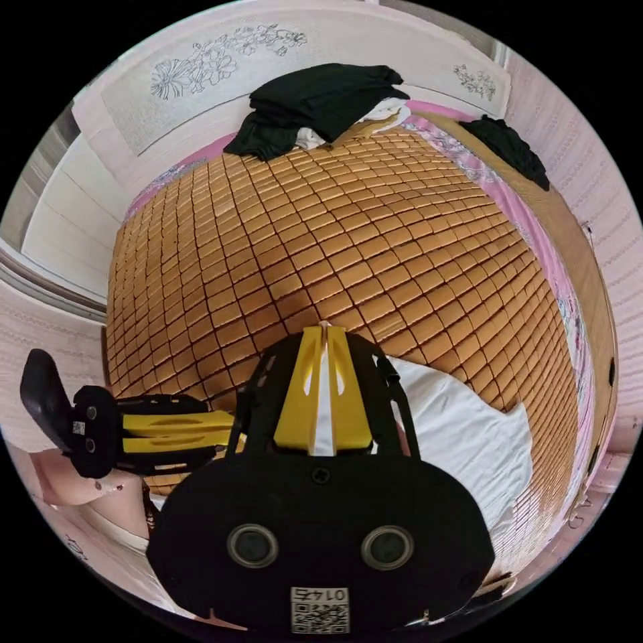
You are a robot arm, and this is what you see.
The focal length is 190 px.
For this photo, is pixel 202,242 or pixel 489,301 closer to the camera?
Pixel 489,301
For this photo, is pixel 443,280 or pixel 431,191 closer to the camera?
Pixel 443,280
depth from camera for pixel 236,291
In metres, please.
~0.201 m
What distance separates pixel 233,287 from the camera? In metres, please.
~0.205 m
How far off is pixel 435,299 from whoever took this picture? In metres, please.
~0.187 m
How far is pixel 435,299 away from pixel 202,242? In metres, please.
~0.315 m
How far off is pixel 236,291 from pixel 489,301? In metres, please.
~0.317 m
